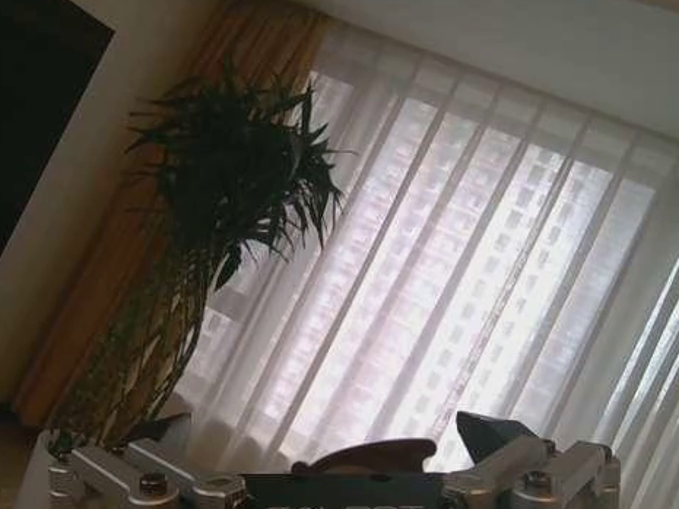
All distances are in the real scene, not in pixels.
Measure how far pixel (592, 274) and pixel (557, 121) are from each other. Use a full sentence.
The vector from pixel (592, 274) to pixel (557, 121) has a length of 2.2 feet.
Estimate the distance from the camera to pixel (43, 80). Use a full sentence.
Pixel (43, 80) has a depth from the camera of 5.7 feet.
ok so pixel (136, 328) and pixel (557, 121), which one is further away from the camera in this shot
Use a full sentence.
Comparing how far pixel (136, 328) and pixel (557, 121) are from the camera, the farther is pixel (557, 121).
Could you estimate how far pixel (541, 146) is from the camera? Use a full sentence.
Pixel (541, 146) sits 8.2 feet from the camera.
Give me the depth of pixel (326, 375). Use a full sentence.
The distance between the lens and pixel (326, 375) is 8.0 feet.
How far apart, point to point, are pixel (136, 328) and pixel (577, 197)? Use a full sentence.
Pixel (136, 328) and pixel (577, 197) sit about 5.9 feet from each other.
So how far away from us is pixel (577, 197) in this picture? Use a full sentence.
Looking through the camera, pixel (577, 197) is about 8.0 feet away.
